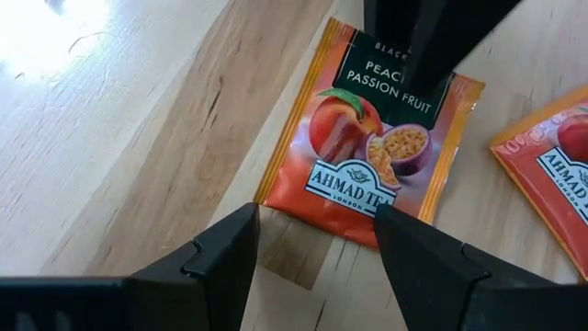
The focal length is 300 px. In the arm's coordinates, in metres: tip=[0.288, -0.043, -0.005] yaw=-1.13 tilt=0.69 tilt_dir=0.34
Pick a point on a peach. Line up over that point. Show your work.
Peach: at (372, 138)
Going straight down, the gripper lands at: (323, 220)
Error right in the image ≈ 0.016 m
Error up in the image ≈ 0.028 m
Image right, in the arm's axes = (cos(yaw), sin(yaw)) = (cos(-1.13), sin(-1.13)) = (0.427, -0.904)
Image up, in the arm's axes = (-sin(yaw), cos(yaw)) = (0.904, 0.427)
Move = error right * image right + error up * image up = 0.016 * (0.427, -0.904) + 0.028 * (0.904, 0.427) = (0.032, -0.003) m
Goal = tip + move = (0.288, -0.043) + (0.032, -0.003) = (0.320, -0.046) m
Length of the move = sqrt(0.032^2 + (-0.003)^2) = 0.032 m
Lined up before the move (within 0.02 m)? 0.032 >= 0.02, so no
